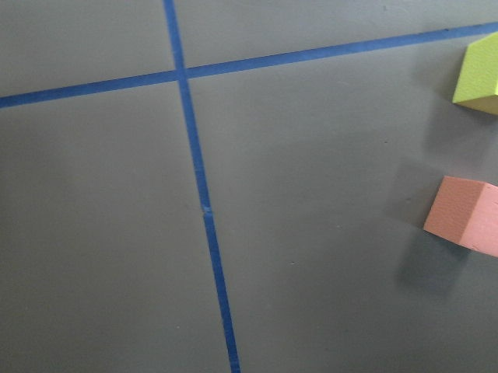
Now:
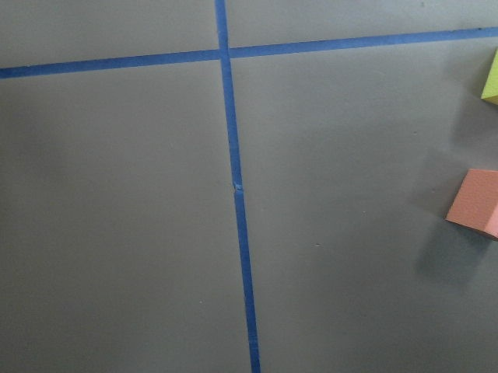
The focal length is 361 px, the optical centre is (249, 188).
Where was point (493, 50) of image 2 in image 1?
[462, 51]
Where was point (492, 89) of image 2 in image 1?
[463, 93]
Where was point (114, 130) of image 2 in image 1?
[74, 160]
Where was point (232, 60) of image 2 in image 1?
[189, 80]
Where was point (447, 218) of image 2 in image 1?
[425, 228]
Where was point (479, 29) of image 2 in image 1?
[447, 29]
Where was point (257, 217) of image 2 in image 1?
[228, 239]
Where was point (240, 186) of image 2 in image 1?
[209, 208]
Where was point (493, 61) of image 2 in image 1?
[463, 62]
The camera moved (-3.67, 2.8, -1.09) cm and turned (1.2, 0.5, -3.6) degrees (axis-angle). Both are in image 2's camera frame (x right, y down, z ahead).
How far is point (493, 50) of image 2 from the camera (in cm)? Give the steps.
Same point in image 1: (462, 51)
Lens distortion: small
Without the rotation = (462, 51) rotated by (-1.2, -0.5, 3.6) degrees = (464, 74)
Parallax in x = 464 − 493 = -29 px
Pixels from centre = 464 − 249 = 215 px
Depth = (focal length × move right − pixels from centre × move ahead) / parallax = (361 × (-3.67) − 215 × (-1.09)) / (-29) = (-1324.87 − (-234.35)) / (-29) = -1090.52 / (-29) = 37.6 cm
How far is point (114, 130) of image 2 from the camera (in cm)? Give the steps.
Same point in image 1: (74, 160)
Lens distortion: small
Without the rotation = (74, 160) rotated by (-1.2, -0.5, 3.6) degrees = (72, 156)
Parallax in x = 72 − 114 = -42 px
Pixels from centre = 72 − 249 = -177 px
Depth = (focal length × move right − pixels from centre × move ahead) / parallax = (361 × (-3.67) − (-177) × (-1.09)) / (-42) = (-1324.87 − 192.93) / (-42) = -1517.8 / (-42) = 36.1 cm
